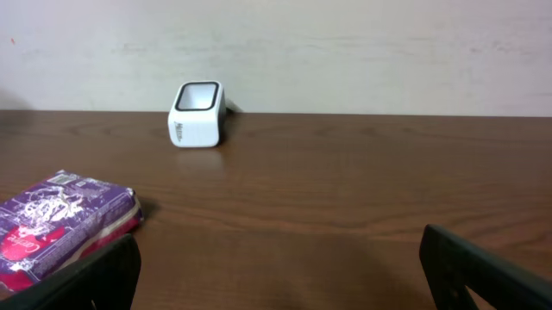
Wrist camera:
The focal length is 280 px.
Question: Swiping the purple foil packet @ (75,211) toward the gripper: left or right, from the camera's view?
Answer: Right.

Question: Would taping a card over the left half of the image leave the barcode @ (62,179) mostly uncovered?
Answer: No.

